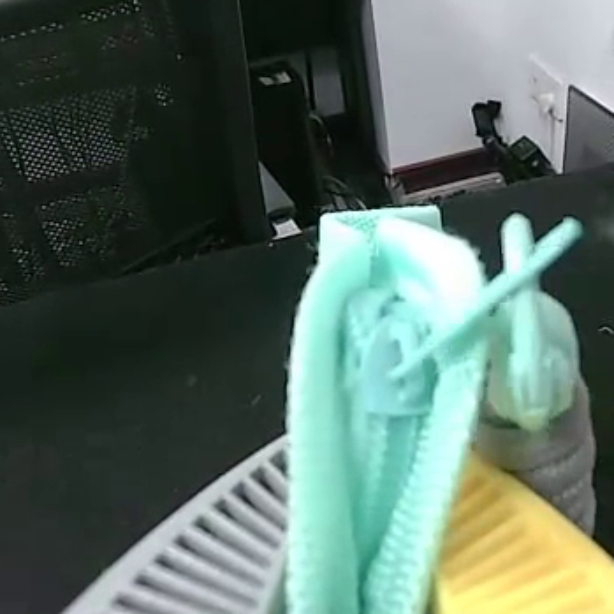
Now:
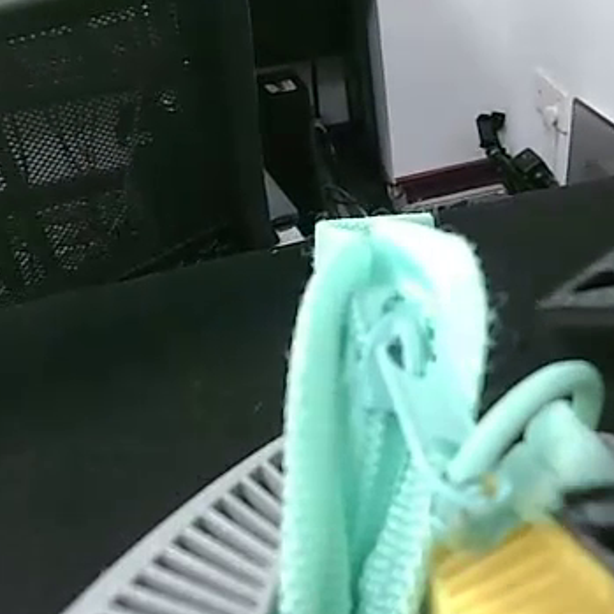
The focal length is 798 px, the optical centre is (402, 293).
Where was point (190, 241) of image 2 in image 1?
[187, 236]
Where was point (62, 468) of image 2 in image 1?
[63, 465]
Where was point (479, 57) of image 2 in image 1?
[473, 45]
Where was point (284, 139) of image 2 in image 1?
[279, 132]
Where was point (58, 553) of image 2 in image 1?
[62, 549]
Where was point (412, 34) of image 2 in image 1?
[406, 23]
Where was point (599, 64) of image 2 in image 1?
[593, 50]
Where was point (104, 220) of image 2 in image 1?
[100, 217]
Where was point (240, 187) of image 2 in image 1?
[235, 181]
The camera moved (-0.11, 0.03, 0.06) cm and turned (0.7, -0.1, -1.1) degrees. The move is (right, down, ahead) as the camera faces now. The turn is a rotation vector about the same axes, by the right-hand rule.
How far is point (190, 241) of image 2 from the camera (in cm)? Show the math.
Same point in image 1: (187, 236)
Lens distortion: small
With the camera's turn undone = (187, 236) rotated by (-0.7, 0.1, 1.1) degrees = (190, 242)
Disparity in y = 242 - 241 = 1 px, too small to triangulate
Depth by eye ≈ 71.9 cm
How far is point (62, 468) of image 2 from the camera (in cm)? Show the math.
Same point in image 1: (63, 465)
Lens distortion: small
With the camera's turn undone = (63, 465) rotated by (-0.7, 0.1, 1.1) degrees = (60, 469)
Disparity in x = 60 - 62 = -2 px, too small to triangulate
Depth by eye ≈ 37.8 cm
